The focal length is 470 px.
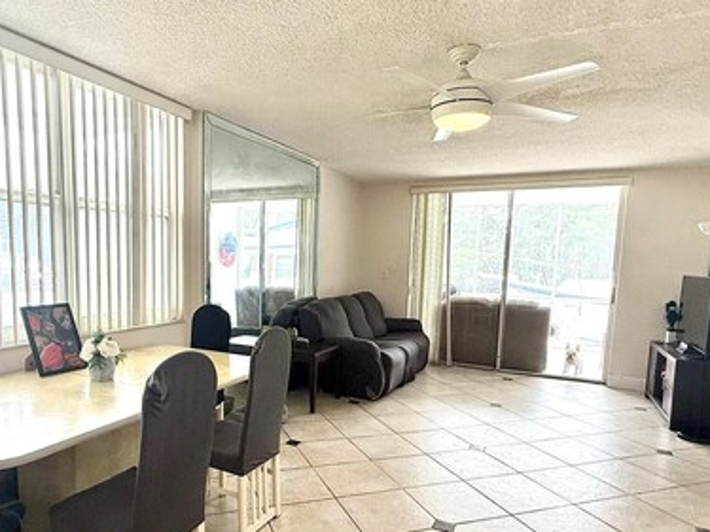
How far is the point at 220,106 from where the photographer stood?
3604mm

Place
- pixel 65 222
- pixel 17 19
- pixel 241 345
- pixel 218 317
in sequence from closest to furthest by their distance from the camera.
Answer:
pixel 17 19, pixel 65 222, pixel 218 317, pixel 241 345

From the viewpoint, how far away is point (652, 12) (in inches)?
90.8

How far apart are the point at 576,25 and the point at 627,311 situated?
4.32 m

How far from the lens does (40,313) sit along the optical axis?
2377 millimetres

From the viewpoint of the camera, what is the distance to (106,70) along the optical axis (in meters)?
2.88

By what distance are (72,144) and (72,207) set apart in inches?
14.7

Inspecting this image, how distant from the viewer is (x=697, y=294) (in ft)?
14.7

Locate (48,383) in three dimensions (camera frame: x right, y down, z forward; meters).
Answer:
(-1.55, 0.59, 2.15)

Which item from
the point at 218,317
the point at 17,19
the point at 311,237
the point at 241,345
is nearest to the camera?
the point at 17,19

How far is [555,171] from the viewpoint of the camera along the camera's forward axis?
5.94 m

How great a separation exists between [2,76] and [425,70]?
2.26 meters

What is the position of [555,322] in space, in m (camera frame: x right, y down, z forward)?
(2.49, 0.78, 6.27)

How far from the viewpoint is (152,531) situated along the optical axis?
1413 millimetres

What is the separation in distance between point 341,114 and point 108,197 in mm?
1819

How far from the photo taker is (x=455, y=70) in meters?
2.92

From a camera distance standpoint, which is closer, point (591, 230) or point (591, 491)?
point (591, 491)

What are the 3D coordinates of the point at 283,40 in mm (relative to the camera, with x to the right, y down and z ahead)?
(-391, -1124, 2512)

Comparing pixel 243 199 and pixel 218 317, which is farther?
pixel 243 199

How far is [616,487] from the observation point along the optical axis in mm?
3066

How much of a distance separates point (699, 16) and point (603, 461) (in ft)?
9.07

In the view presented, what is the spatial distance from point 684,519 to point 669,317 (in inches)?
108

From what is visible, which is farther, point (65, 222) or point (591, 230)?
point (591, 230)
